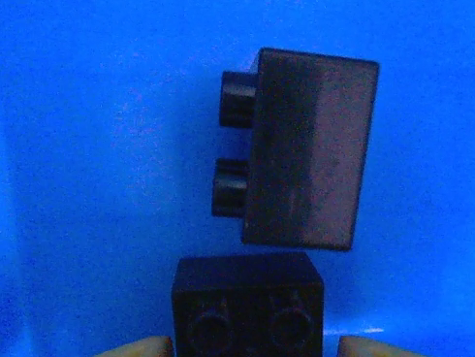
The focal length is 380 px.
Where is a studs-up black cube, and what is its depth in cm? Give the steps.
Position in the image: (248, 333)
Edge pixels: (175, 340), (322, 333)
Size in the image = √((322 − 175)² + (340 − 333)²) = 147 px
True size ≈ 3.1 cm
Depth = focal length × true size / size in the image = 380 × 3.1 / 147 = 8.0 cm
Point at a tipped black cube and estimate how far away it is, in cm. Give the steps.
Position in the image: (301, 148)
Edge pixels: (280, 247), (303, 52)
Size in the image = √((303 − 280)² + (247 − 52)²) = 196 px
True size ≈ 3.3 cm
Depth = focal length × true size / size in the image = 380 × 3.3 / 196 = 6.4 cm
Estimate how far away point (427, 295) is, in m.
0.104
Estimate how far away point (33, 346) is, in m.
0.097
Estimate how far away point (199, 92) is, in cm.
8.8
